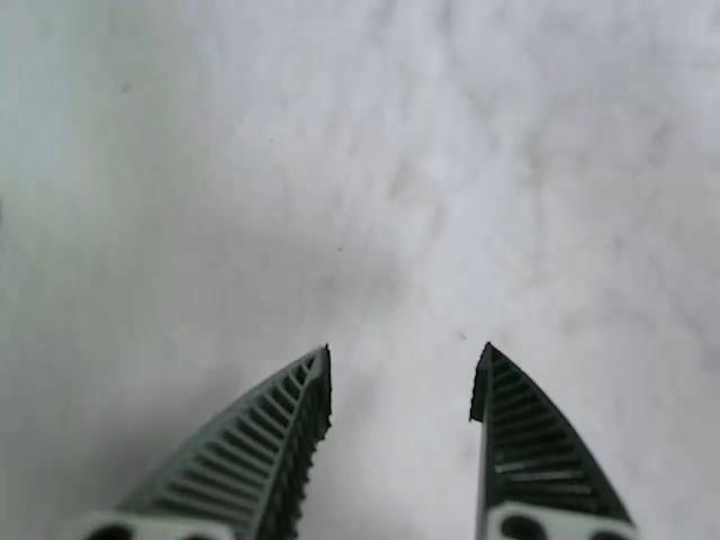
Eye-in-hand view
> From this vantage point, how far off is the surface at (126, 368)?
about 15.6 cm
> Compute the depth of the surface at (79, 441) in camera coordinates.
about 15.9 cm
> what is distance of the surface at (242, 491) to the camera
about 8.2 cm
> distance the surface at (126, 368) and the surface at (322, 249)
about 7.0 cm
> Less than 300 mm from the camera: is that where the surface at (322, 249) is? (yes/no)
yes
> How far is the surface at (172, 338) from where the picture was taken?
about 15.3 cm
